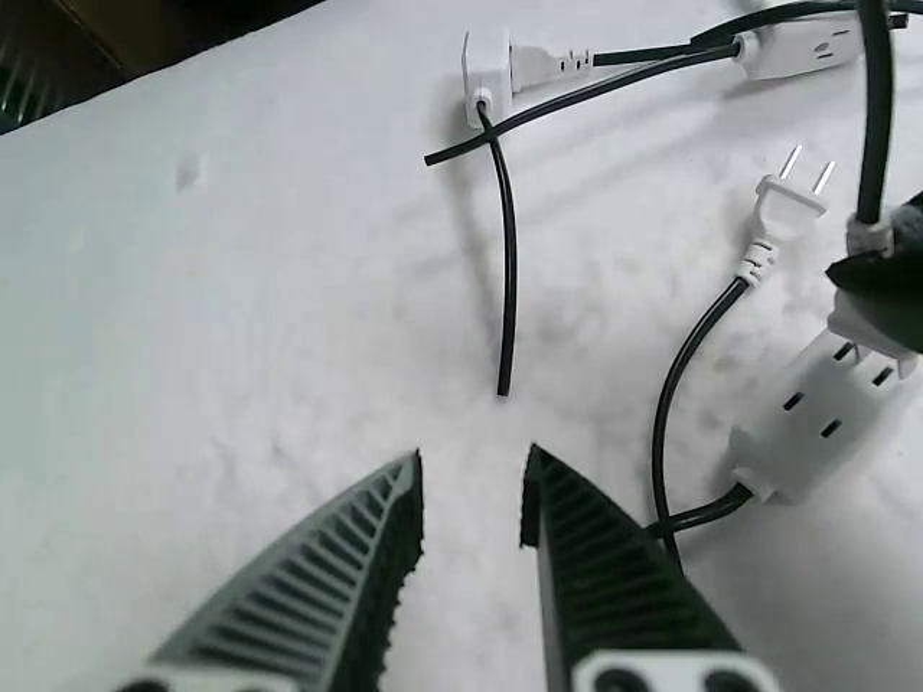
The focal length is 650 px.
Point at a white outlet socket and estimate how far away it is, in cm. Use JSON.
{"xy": [841, 395], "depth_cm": 17.2}
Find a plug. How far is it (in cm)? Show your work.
Pixel: (786, 209)
Edge pixels: (757, 190), (800, 232)
Size in pixels = √((800 - 757)² + (232 - 190)²) = 60 px
True size ≈ 2.0 cm
Depth = focal length · true size / size in pixels = 650 · 2.0 / 60 = 21.7 cm
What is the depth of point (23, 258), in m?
0.300
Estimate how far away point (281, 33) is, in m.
0.320
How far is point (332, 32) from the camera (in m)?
0.311
